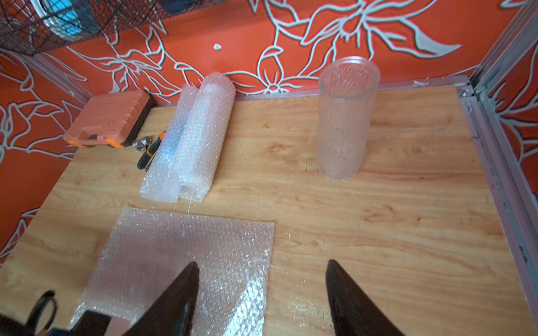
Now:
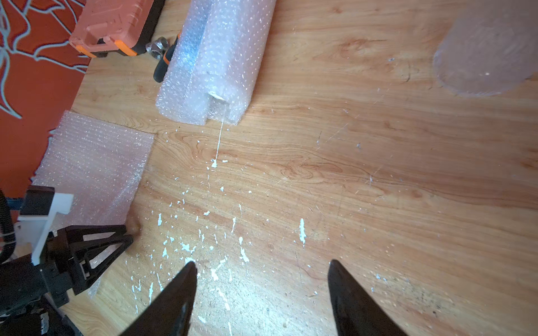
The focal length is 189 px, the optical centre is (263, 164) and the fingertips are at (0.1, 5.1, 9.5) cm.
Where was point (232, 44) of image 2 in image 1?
[198, 152]
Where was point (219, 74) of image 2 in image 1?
[188, 171]
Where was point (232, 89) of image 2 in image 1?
[197, 180]
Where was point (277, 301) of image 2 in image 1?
out of view
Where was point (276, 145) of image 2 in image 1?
[230, 215]
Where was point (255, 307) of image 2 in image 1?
out of view
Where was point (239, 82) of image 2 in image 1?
[202, 175]
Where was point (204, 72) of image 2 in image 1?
[178, 171]
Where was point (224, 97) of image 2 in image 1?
[191, 186]
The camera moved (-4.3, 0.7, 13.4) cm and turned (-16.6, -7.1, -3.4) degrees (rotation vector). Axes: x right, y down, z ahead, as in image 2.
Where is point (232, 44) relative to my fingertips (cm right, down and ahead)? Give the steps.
Same point in image 1: (198, 152)
Lens distortion: small, but non-square pixels can throw off triangulation
Depth ~ 26.0 cm
Right of the camera ~ -4.2 cm
Down from the camera ~ -15.3 cm
Offset = (right, down, depth) - fingertips = (-4.2, -15.3, 26.0) - (0.1, 5.1, 9.5) = (-4.3, -20.4, 16.5) cm
Between the fingers? no
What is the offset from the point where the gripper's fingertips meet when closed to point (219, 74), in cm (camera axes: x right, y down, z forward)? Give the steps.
Same point in image 1: (188, 171)
Lens distortion: small, but non-square pixels can throw off triangulation
Depth ~ 25.1 cm
Right of the camera ~ -5.8 cm
Down from the camera ~ -11.2 cm
Offset = (right, down, depth) - fingertips = (-5.8, -11.2, 25.1) - (0.1, 5.1, 9.5) = (-5.9, -16.3, 15.6) cm
Between the fingers? no
